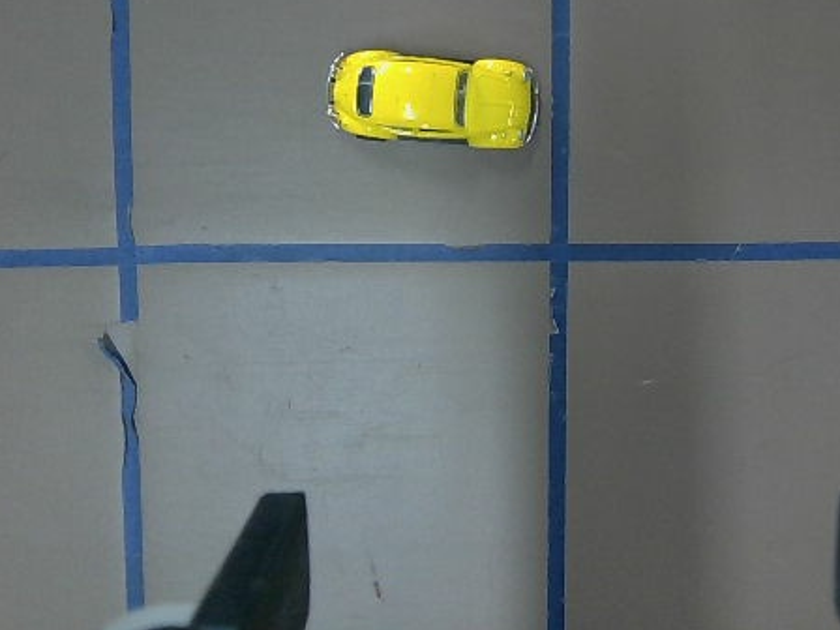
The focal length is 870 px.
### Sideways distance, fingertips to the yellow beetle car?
left: 3 inches

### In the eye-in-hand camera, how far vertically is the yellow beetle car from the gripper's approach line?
up: 3 inches

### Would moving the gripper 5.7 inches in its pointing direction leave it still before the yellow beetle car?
yes

